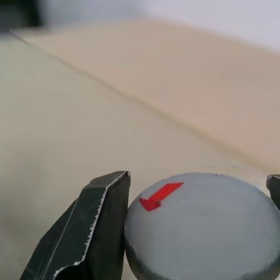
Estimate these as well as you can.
Q1. please estimate depth for the lid at (x=204, y=236)
(Unit: cm) Roughly is fine.
A1. 8 cm.

Q2. At what distance from the camera does the surface at (x=73, y=227) appear, in cm? Roughly is fine.
A2. 7 cm.

Q3. Compute the depth of the surface at (x=204, y=212) in camera coordinates. (Unit: cm) Roughly is fine.
A3. 9 cm.

Q4. Let me know the depth of the surface at (x=172, y=271). (Unit: cm) Roughly is fine.
A4. 7 cm.

Q5. distance from camera to the surface at (x=221, y=235), in cm? Roughly is fine.
A5. 8 cm.

Q6. Please report the distance between the lens and the surface at (x=220, y=212). (Unit: cm) Roughly is fine.
A6. 8 cm.

Q7. Camera-to-surface at (x=279, y=205) range, in cm? Roughly is fine.
A7. 9 cm.

